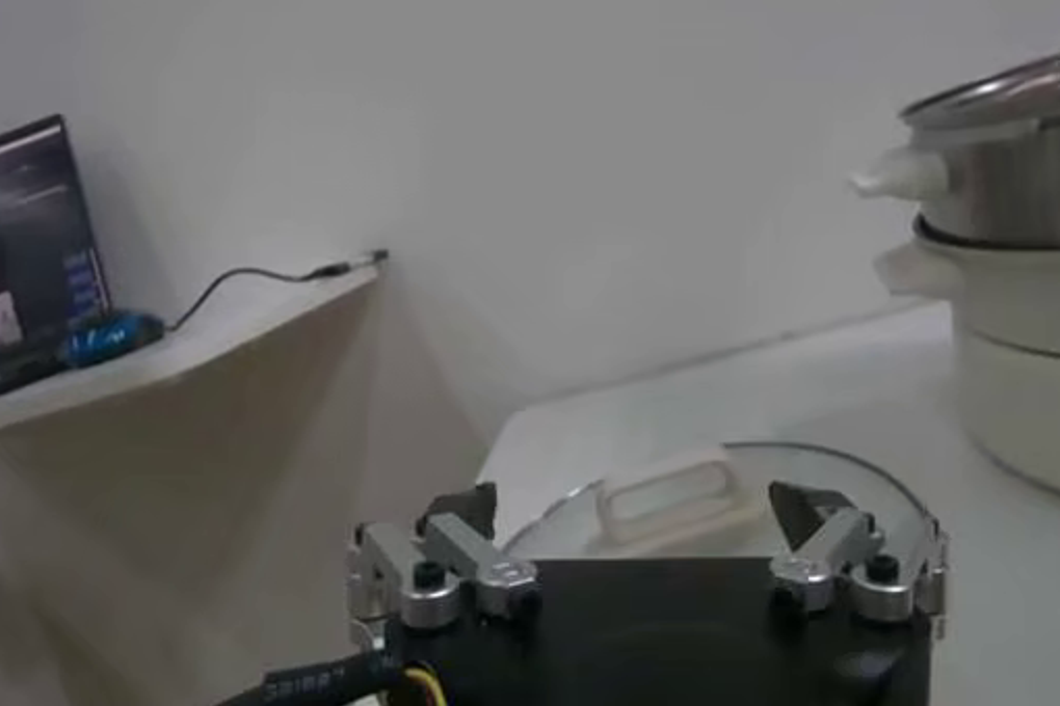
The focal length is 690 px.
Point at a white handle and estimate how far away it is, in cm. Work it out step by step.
Location: (701, 474)
Edge pixels: (659, 464), (679, 527)
Apparent size = sqrt((679 - 659)^2 + (527 - 464)^2) = 66 px
Actual size ≈ 4.1 cm
Depth = focal length * actual size / apparent size = 690 * 4.1 / 66 = 42.9 cm
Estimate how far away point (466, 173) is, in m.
0.73
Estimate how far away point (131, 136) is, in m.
0.75
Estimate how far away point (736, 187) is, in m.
0.71
